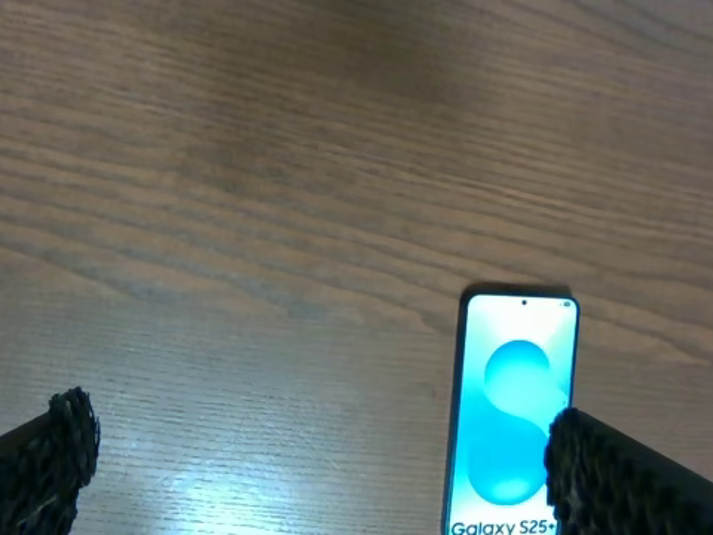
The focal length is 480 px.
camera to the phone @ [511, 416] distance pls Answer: 298 millimeters from the camera.
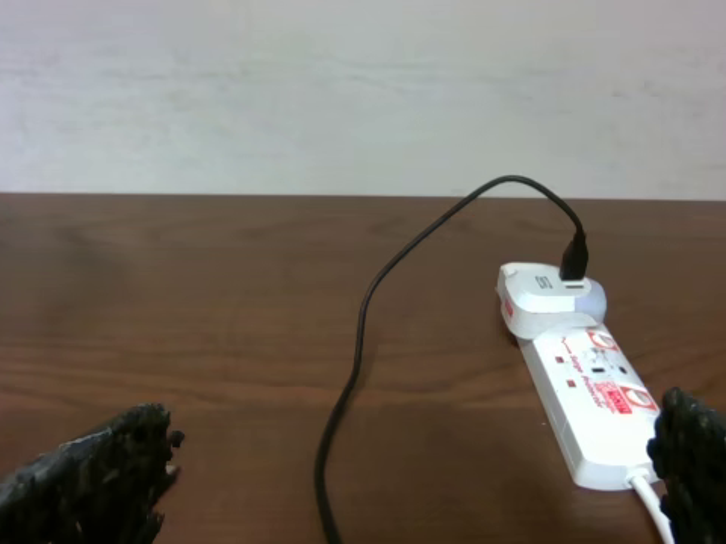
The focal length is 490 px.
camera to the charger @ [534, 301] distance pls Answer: 336 millimeters from the camera.
